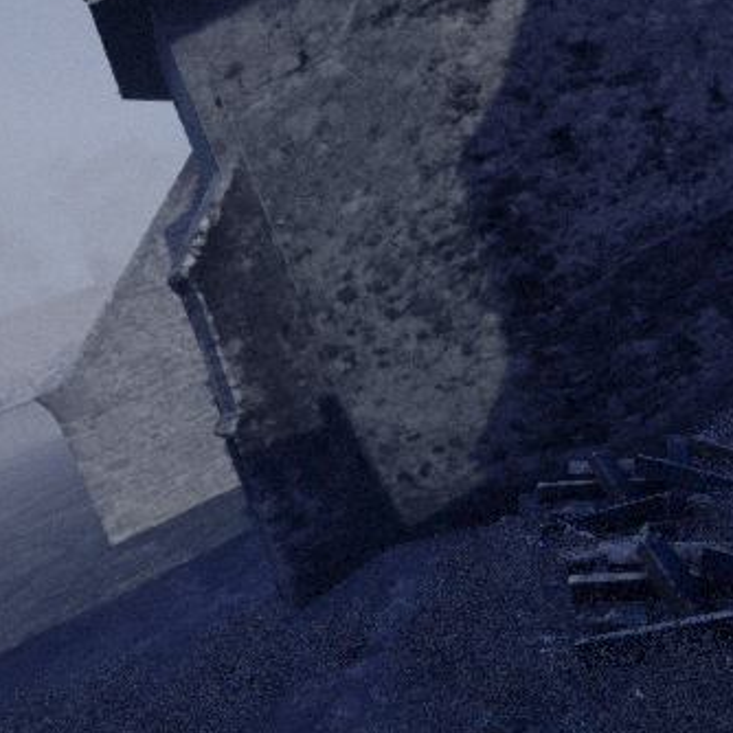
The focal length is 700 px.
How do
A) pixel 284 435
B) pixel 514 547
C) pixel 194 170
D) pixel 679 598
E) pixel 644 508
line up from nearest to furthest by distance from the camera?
1. pixel 679 598
2. pixel 644 508
3. pixel 514 547
4. pixel 284 435
5. pixel 194 170

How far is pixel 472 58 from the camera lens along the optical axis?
703 centimetres

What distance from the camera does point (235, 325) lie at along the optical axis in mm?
8406

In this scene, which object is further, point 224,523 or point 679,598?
point 224,523

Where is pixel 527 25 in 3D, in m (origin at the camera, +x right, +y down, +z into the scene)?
(1.76, -3.75, 7.14)

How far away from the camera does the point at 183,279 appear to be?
26.8ft

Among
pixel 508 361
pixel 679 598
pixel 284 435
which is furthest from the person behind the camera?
pixel 284 435

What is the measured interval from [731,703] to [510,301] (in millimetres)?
4384

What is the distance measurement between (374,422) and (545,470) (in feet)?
7.04

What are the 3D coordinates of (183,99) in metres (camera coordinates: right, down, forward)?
(-2.40, -3.60, 9.47)

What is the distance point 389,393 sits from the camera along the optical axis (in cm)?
857

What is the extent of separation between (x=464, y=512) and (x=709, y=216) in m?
4.64

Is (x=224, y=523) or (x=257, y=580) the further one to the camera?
(x=224, y=523)

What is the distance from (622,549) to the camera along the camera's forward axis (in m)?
5.67

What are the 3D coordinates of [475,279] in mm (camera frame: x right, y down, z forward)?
(1228, -986, 7664)

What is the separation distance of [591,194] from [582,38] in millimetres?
1786

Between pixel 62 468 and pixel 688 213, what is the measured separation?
2919 centimetres

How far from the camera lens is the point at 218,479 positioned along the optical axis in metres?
15.7

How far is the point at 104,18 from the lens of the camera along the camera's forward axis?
8421 millimetres

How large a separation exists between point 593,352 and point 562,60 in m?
3.28

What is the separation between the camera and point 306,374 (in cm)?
879

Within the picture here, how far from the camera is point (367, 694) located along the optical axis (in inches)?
253

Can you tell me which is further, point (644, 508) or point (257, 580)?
point (257, 580)
